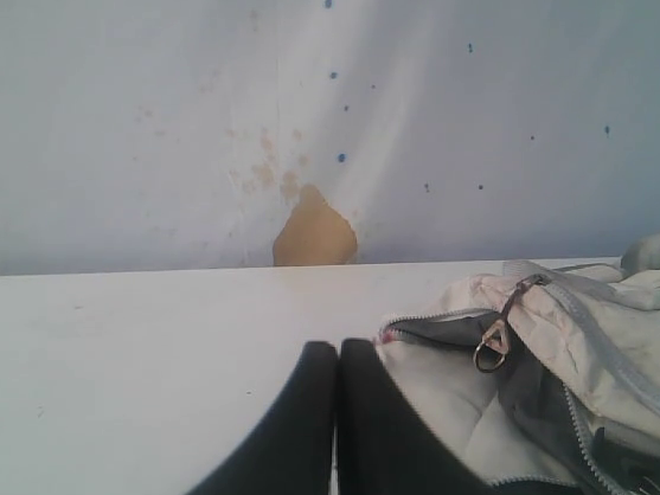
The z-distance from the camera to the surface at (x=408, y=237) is 0.812 meters.
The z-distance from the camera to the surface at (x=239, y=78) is 0.706 meters.
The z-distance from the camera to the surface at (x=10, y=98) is 0.696 meters.
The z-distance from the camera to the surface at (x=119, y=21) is 0.668 meters.
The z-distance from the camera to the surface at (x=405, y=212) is 0.796 meters.
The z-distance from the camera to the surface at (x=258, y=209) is 0.780 meters.
